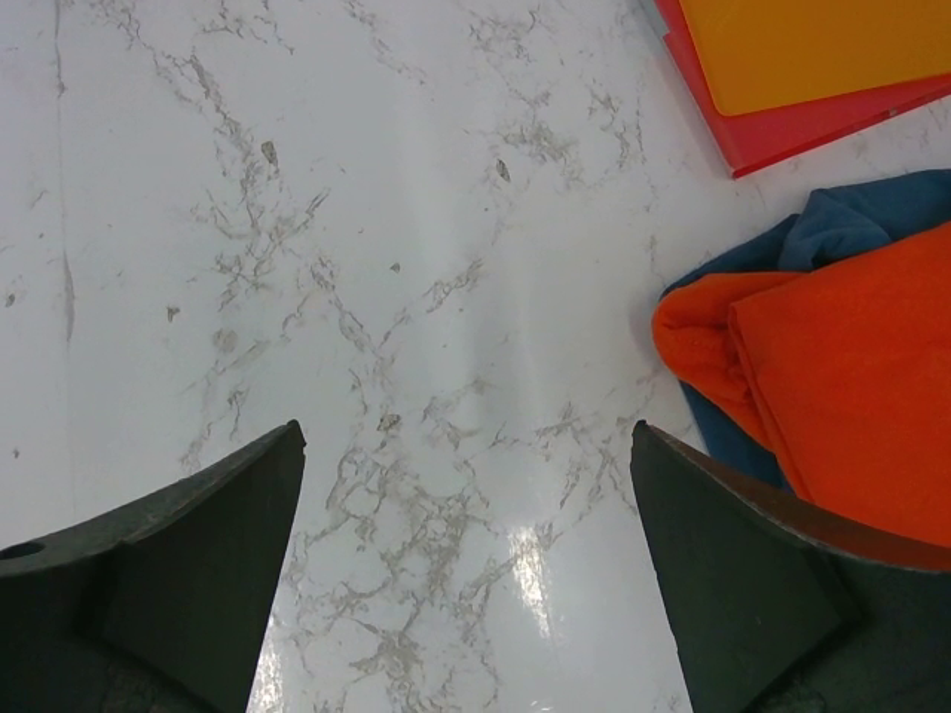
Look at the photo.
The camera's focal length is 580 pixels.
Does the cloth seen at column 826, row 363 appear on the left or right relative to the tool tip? Right
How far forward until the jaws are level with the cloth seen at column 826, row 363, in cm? 8.5 centimetres
